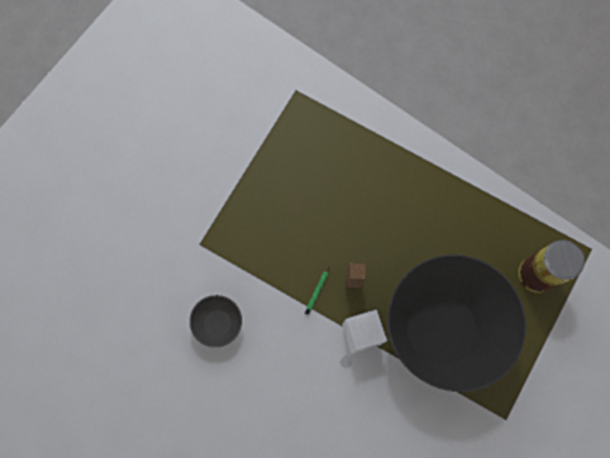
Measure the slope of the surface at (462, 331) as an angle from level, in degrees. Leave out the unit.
0
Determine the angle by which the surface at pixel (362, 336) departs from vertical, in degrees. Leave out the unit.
90
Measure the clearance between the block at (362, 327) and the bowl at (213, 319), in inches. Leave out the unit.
6.9
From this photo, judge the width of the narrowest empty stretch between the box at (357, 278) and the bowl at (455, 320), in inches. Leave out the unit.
2.1
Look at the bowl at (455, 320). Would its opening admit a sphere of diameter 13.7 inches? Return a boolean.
false
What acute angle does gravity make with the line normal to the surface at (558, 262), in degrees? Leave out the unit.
1
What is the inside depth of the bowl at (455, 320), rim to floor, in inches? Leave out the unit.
3.8
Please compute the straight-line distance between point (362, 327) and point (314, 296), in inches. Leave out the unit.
4.6
